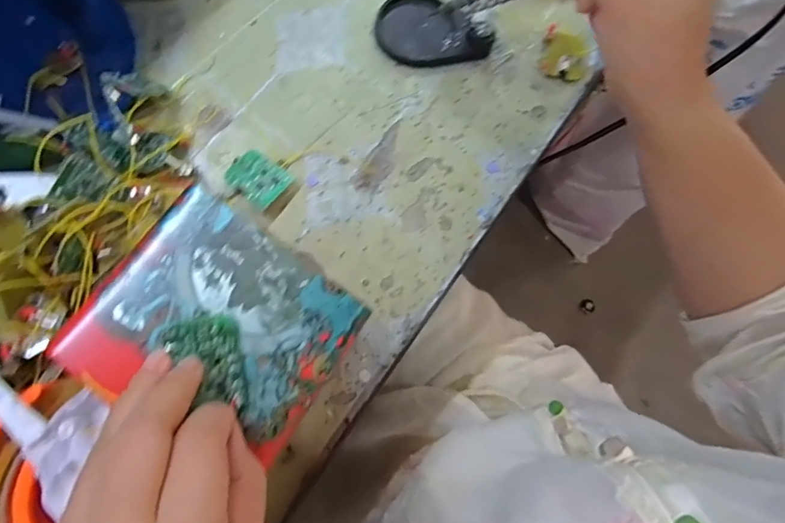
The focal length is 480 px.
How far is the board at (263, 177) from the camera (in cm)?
35.0
